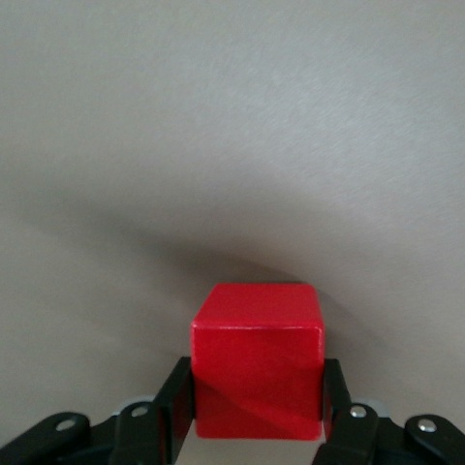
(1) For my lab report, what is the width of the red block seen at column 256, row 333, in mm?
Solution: Around 50 mm across.
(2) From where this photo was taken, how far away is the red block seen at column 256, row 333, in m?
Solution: It's 0.141 m away.
